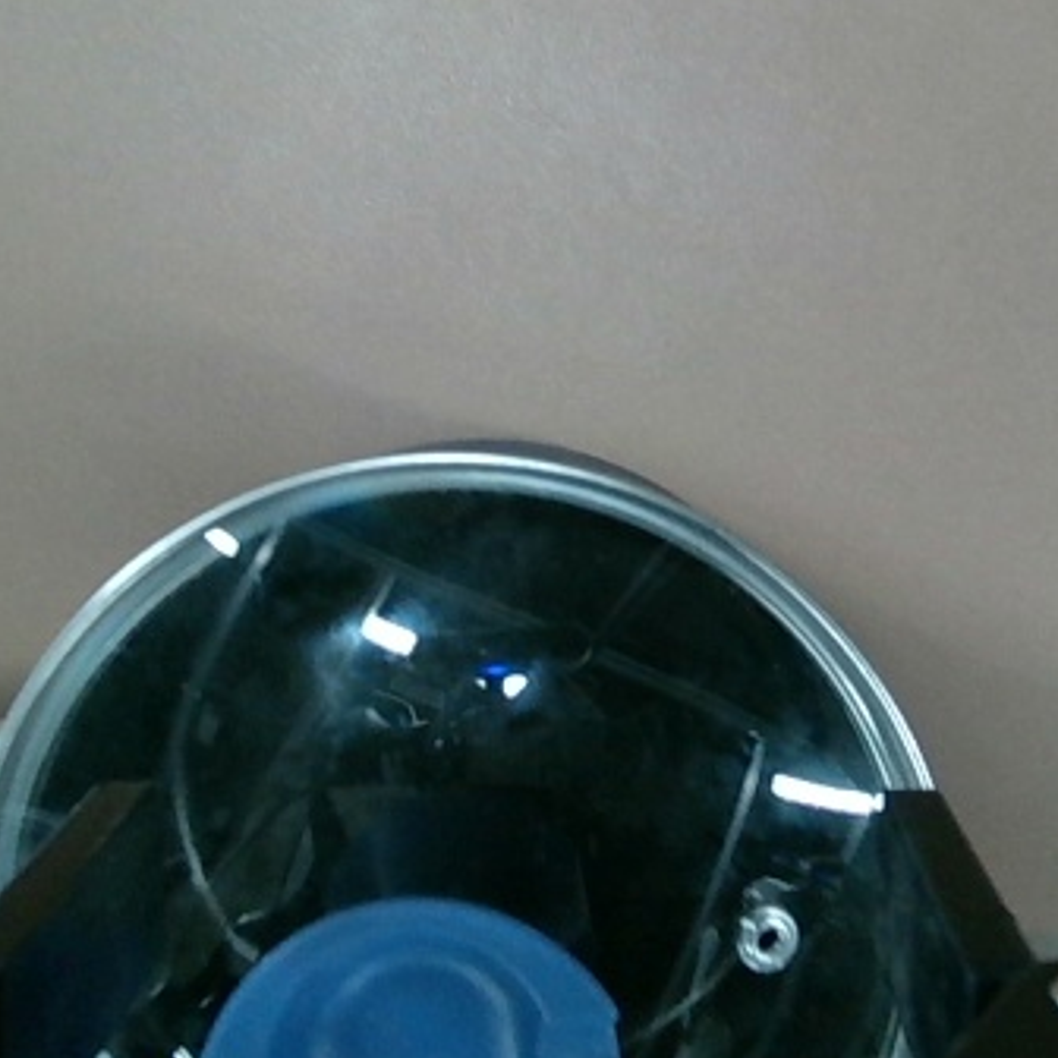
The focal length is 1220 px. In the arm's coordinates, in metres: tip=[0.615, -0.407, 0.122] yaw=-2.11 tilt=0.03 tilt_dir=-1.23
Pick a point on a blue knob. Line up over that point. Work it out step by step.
Blue knob: pixel (407, 1015)
Going straight down, the gripper lands at: (540, 675)
Offset right in the image ≈ -0.016 m
Offset up in the image ≈ -0.026 m
Image right, in the arm's axes = (cos(yaw), sin(yaw)) = (cos(-2.11), sin(-2.11)) = (-0.513, -0.858)
Image up, in the arm's axes = (-sin(yaw), cos(yaw)) = (0.858, -0.513)
Move = offset right × image right + offset up × image up = -0.016 × (-0.513, -0.858) + (-0.026) × (0.858, -0.513) = (-0.014, 0.027) m
Goal = tip + move = (0.615, -0.407) + (-0.014, 0.027) = (0.601, -0.380) m
Distance to move = √((-0.014)² + 0.027²) = 0.030 m
Lined up before moving (within 0.02 m)? 0.030 ≥ 0.02, so no
